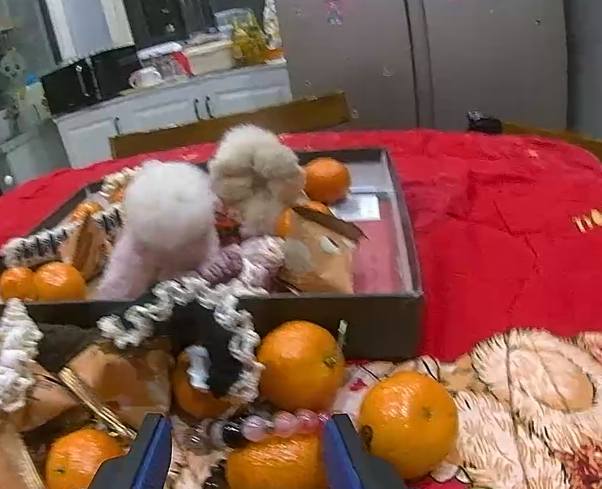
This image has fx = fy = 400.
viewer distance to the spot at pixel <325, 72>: 46.6 in
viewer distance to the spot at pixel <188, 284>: 5.3 in
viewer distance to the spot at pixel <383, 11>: 41.0 in
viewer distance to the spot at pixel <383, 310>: 6.8 in
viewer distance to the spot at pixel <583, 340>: 6.9 in
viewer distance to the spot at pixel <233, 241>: 11.5 in
